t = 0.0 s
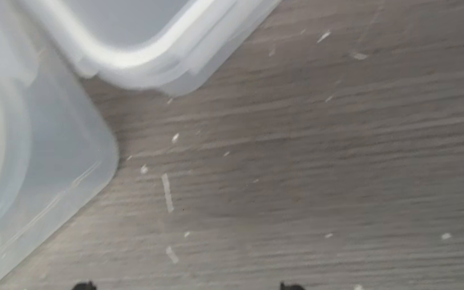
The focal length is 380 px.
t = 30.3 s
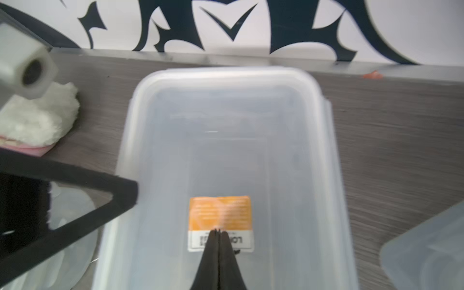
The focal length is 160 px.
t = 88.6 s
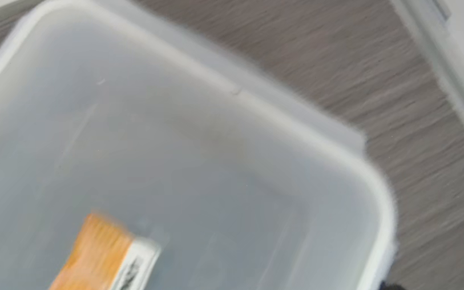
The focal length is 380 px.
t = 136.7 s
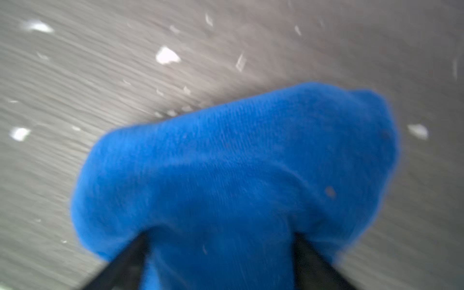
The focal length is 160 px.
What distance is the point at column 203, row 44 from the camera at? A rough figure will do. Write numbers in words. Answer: eight centimetres
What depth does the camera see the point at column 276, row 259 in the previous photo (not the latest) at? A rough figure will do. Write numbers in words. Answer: twenty-three centimetres
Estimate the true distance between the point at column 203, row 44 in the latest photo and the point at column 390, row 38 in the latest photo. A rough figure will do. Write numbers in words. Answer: nine centimetres
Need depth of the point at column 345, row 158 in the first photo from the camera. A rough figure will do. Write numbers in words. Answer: eighteen centimetres
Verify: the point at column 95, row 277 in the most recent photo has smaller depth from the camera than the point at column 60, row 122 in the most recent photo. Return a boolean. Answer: true
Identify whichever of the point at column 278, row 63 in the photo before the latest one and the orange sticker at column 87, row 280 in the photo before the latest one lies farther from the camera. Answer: the point at column 278, row 63 in the photo before the latest one
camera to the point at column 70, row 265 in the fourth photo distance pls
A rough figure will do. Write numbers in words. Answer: eleven centimetres
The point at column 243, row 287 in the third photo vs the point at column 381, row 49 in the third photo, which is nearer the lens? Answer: the point at column 243, row 287 in the third photo
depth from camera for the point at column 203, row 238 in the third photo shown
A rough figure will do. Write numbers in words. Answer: twenty-three centimetres
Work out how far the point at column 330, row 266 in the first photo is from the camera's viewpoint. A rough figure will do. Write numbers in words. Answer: eighteen centimetres
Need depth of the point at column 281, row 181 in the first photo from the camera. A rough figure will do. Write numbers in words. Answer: eighteen centimetres
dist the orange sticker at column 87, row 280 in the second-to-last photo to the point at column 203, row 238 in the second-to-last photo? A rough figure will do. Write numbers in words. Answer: nine centimetres
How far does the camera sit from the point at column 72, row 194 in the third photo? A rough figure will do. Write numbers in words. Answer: twenty-three centimetres
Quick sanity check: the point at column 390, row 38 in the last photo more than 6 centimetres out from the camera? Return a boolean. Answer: true
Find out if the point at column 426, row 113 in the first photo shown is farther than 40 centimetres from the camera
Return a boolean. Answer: false
